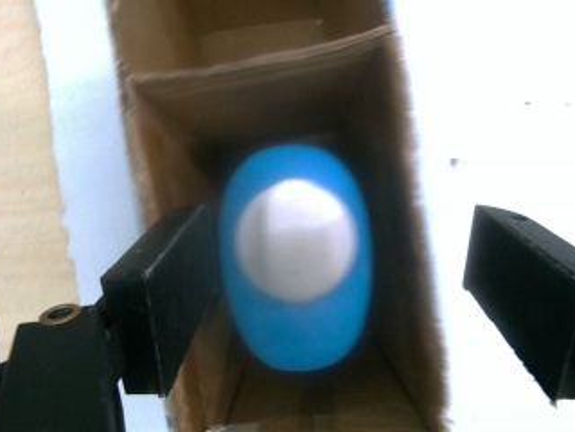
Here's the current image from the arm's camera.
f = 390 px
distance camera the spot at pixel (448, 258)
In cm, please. around 29.2 centimeters
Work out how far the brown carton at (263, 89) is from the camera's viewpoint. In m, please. around 0.155 meters
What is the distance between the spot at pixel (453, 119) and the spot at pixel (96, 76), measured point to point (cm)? around 27.5 centimeters
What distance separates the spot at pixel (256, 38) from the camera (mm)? around 292 millimeters
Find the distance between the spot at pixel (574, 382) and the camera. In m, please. around 0.072 meters
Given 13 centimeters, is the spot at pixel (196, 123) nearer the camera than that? nope
